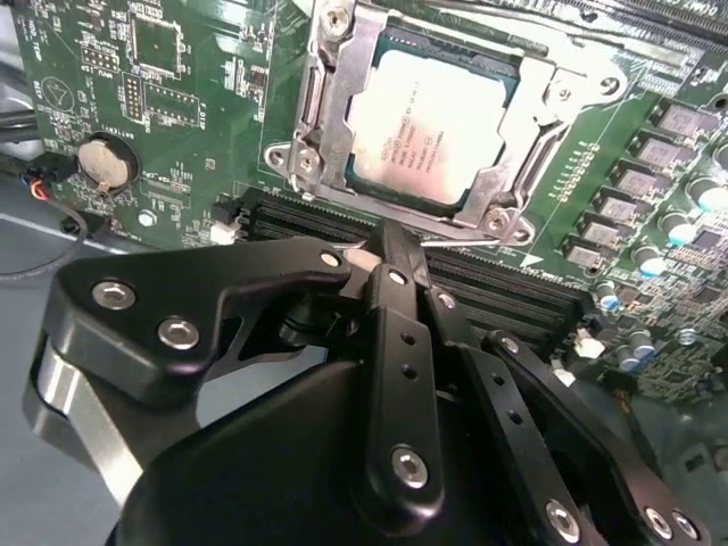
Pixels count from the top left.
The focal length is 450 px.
The depth of the spot at (654, 407) is 20.8 cm.
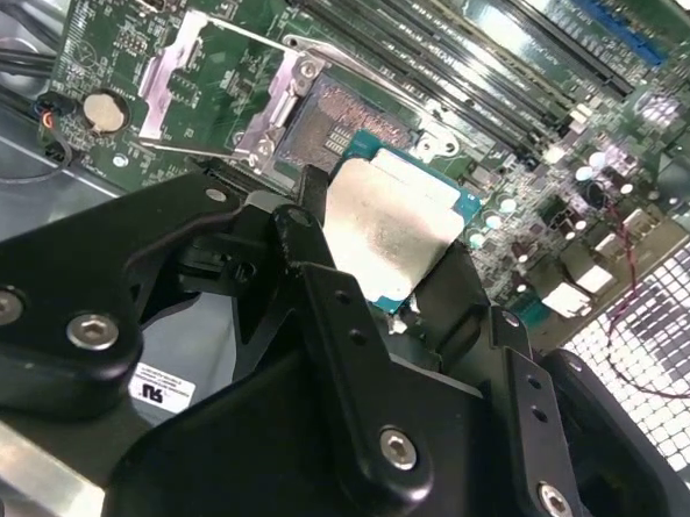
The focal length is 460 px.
The depth of the spot at (573, 209) is 25.5 cm.
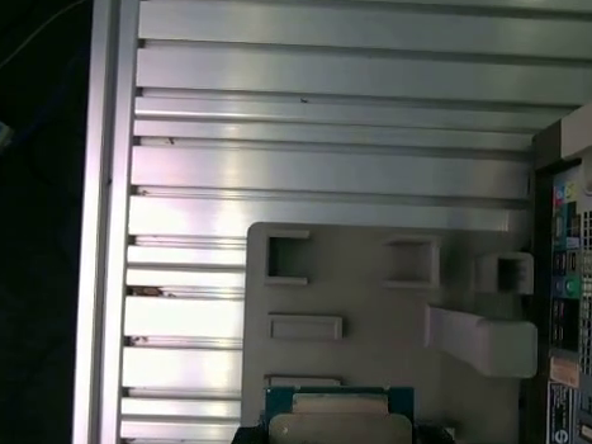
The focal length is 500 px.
The depth of the spot at (150, 442) is 38.6 cm.
